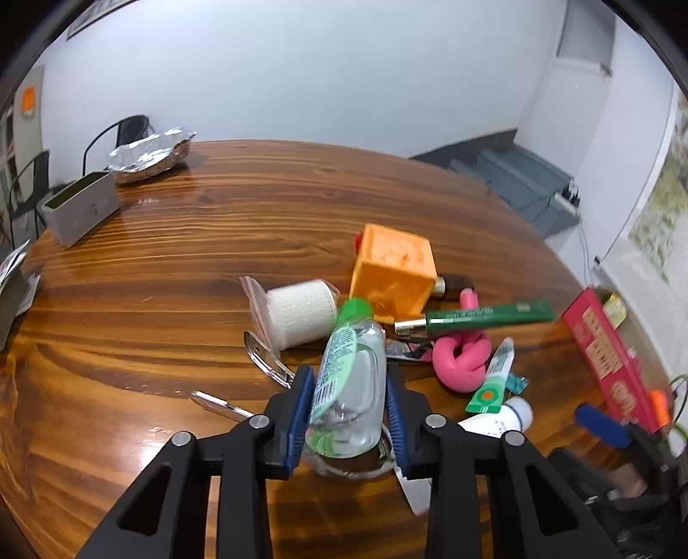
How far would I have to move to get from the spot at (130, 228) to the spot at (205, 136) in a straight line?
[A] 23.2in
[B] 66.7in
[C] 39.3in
B
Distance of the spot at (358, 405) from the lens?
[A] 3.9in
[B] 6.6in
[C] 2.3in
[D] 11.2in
A
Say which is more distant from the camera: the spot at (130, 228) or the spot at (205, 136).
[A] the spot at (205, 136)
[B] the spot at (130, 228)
A
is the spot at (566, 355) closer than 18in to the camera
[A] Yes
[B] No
A
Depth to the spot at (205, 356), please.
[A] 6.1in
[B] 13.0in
A
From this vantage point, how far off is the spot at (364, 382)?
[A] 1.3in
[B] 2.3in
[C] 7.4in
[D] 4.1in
D
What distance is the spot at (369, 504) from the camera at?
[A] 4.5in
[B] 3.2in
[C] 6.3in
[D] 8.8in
A
